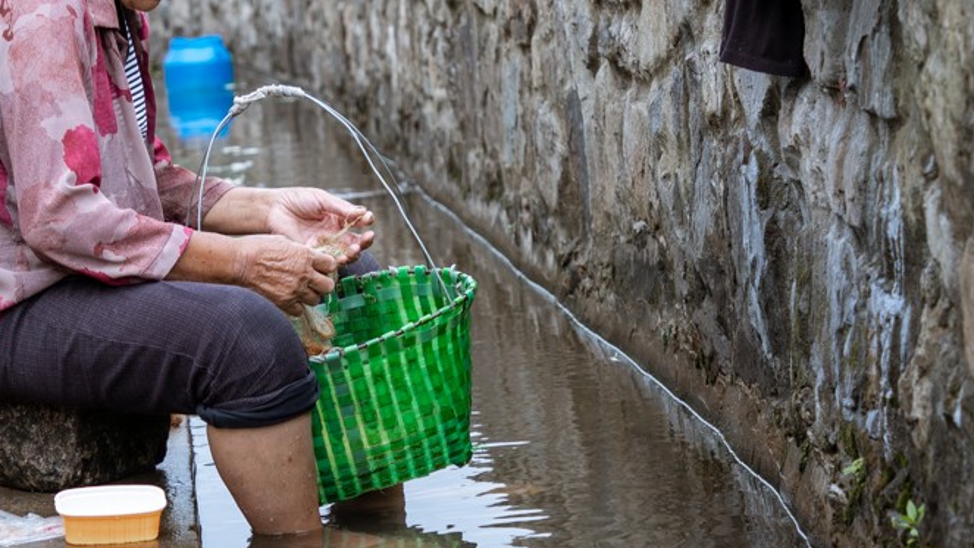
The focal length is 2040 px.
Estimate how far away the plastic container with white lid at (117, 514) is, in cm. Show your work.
Endpoints: (55, 508), (167, 503)
True size: about 20.6 cm
Size in the image = sqrt((167 - 55)^2 + (508 - 503)^2) = 112 px
Distance = focal length * true size / size in the image = 2040 * 20.6 / 112 = 375.2 cm
